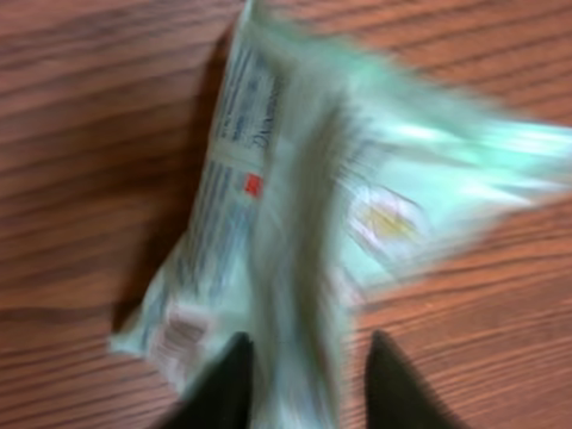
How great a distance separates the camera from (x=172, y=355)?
0.476 ft

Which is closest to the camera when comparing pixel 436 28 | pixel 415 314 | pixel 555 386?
pixel 436 28

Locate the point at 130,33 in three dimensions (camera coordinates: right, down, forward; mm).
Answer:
(-48, -56, 122)

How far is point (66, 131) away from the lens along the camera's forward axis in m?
0.123

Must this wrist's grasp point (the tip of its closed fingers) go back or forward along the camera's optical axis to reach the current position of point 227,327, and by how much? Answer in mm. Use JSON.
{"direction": "forward", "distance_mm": 47}

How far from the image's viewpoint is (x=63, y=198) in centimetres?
12.7

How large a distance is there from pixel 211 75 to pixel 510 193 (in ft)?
0.452

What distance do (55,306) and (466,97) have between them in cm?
17.2

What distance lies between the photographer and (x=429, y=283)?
170 mm

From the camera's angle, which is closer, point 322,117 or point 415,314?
point 322,117

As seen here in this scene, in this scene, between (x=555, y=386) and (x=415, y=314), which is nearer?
(x=415, y=314)

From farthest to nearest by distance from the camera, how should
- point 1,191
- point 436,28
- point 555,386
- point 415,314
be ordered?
point 555,386
point 415,314
point 436,28
point 1,191

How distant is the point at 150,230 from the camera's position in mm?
136

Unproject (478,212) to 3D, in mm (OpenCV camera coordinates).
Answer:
(86, -1, 168)

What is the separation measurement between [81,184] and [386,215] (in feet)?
0.359

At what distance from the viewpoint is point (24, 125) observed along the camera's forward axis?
120mm

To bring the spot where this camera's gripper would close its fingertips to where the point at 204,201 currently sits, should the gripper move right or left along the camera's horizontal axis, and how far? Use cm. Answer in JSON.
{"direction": "left", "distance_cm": 3.1}

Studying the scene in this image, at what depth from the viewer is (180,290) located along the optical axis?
0.454 feet

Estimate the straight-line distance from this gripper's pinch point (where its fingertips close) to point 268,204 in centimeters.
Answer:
5.8

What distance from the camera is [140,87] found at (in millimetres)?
125

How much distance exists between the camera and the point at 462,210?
166mm

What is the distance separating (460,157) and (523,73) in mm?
46

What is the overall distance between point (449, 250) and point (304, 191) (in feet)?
0.251

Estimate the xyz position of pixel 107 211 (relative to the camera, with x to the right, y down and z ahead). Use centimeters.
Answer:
(-5.9, -0.1, 13.1)

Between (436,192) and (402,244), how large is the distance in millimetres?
26

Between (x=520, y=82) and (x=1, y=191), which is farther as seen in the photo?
(x=520, y=82)

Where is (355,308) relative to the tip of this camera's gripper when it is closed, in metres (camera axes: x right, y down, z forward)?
(0.026, 0.006, 0.068)
